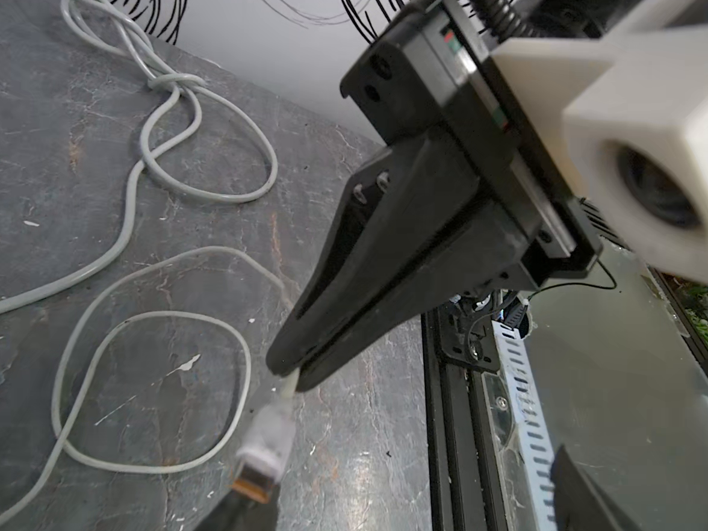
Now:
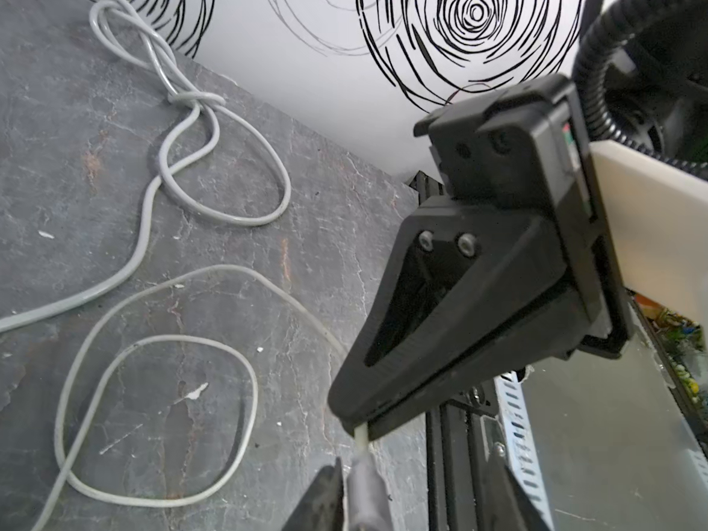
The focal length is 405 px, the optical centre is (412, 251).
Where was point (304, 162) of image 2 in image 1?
[292, 138]
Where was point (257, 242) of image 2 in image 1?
[245, 219]
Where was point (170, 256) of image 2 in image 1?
[156, 237]
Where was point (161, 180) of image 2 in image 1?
[144, 164]
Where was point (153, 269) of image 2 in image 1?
[141, 250]
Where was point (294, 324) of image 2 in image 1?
[285, 294]
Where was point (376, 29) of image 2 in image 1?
out of view
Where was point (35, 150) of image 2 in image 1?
[16, 143]
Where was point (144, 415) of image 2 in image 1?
[137, 387]
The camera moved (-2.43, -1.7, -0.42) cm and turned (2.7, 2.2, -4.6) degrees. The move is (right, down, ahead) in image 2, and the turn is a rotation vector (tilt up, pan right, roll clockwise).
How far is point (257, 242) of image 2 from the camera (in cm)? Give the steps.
In image 1: (245, 219)
Lens distortion: small
With the camera's turn undone = (245, 219) rotated by (-2.7, -2.2, 4.6) degrees = (230, 224)
Disparity in x = 230 - 257 = -27 px
Pixels from centre = 230 - 412 = -182 px
Depth = (focal length * move right - pixels from centre * move ahead) / disparity = (405 * (-2.43) - (-182) * (-0.42)) / (-27) = (-984.15 - 76.44) / (-27) = -1060.59 / (-27) = 39.3 cm
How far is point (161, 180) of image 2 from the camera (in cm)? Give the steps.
In image 1: (144, 164)
Lens distortion: small
With the camera's turn undone = (144, 164) rotated by (-2.7, -2.2, 4.6) degrees = (131, 160)
Disparity in x = 131 - 161 = -30 px
Pixels from centre = 131 - 412 = -281 px
Depth = (focal length * move right - pixels from centre * move ahead) / disparity = (405 * (-2.43) - (-281) * (-0.42)) / (-30) = (-984.15 - 118.02) / (-30) = -1102.17 / (-30) = 36.7 cm
